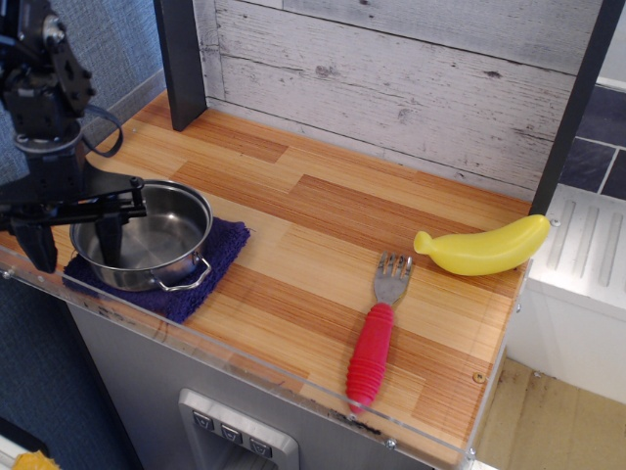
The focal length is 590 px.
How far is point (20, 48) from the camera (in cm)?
28.7
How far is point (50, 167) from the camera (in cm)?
36.7
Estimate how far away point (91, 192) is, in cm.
39.2
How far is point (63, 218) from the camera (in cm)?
40.4
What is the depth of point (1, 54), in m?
0.300
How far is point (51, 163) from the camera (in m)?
0.365
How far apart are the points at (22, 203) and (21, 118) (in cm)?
6.3
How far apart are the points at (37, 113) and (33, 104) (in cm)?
0.6
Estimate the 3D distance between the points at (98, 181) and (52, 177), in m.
0.033
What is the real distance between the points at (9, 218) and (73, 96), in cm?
10.6
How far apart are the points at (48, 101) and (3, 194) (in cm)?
8.7
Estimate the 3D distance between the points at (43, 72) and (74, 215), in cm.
10.0
